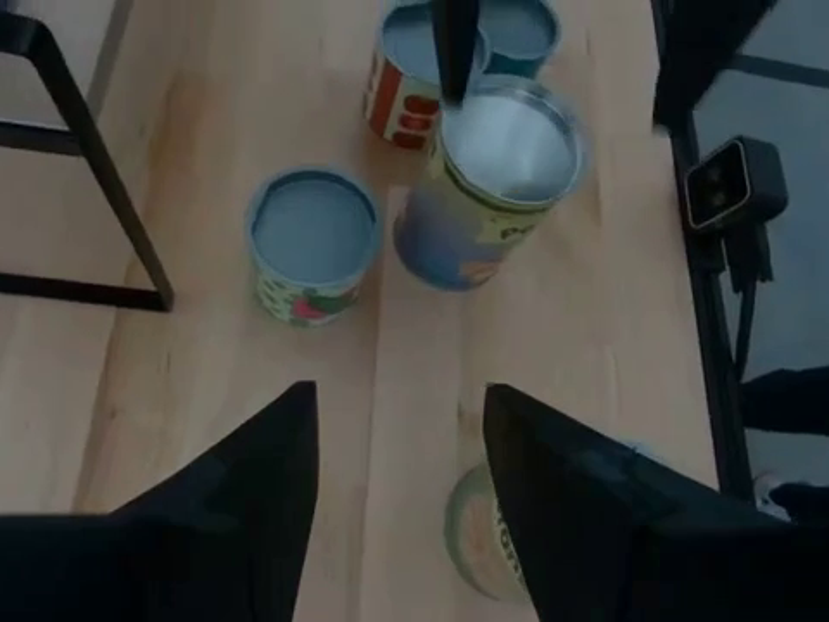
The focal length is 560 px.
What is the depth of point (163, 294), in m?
0.278
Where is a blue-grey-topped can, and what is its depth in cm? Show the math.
Position in the image: (311, 223)
Edges: (313, 168), (313, 325)
Span in pixels = 325 - 168 = 157 px
Actual span ~ 7.9 cm
Distance from the camera = focal length * actual span / span in pixels = 560 * 7.9 / 157 = 28.2 cm
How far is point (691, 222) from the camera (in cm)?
34.9
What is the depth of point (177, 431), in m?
0.276
